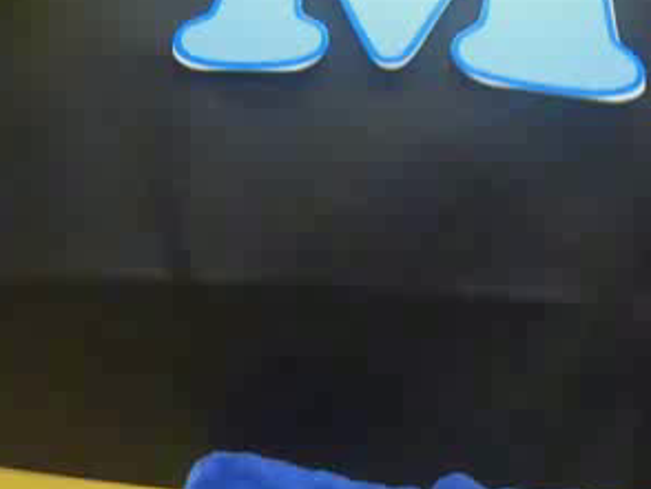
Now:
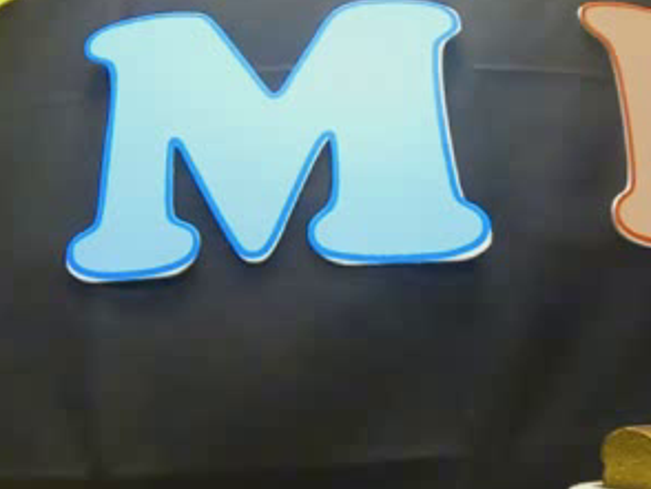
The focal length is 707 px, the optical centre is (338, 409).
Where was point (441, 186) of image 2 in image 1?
[596, 27]
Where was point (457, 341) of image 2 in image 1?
[593, 189]
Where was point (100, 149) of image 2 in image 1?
out of view
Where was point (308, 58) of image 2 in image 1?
out of view
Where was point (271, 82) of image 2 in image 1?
out of view
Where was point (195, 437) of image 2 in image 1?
[296, 252]
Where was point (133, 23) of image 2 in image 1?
out of view
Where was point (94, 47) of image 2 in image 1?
out of view
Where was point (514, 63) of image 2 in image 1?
out of view
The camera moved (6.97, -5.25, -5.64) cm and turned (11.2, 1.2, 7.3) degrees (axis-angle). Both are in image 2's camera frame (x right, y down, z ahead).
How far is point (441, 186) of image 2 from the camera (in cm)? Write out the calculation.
In image 1: (596, 27)
Lens distortion: too large to triangulate
Estimated depth ~ 61.7 cm
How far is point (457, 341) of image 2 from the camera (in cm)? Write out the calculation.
In image 1: (593, 189)
Lens distortion: too large to triangulate
Estimated depth ~ 61.7 cm
